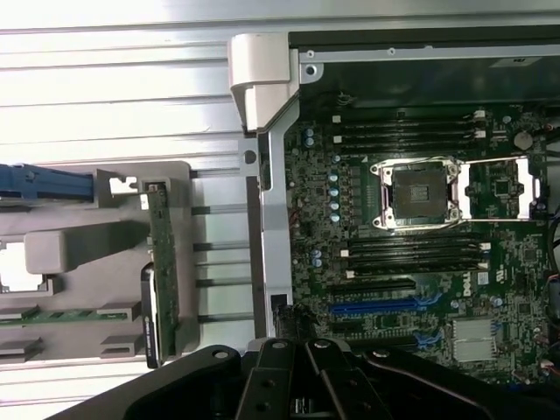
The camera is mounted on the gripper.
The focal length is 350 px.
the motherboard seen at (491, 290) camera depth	371 millimeters
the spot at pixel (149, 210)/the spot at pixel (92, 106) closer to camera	The spot at pixel (149, 210)
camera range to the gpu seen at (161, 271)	308 millimeters
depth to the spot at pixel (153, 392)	82 millimeters
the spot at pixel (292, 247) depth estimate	360 millimeters
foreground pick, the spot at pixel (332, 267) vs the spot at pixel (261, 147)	The spot at pixel (261, 147)
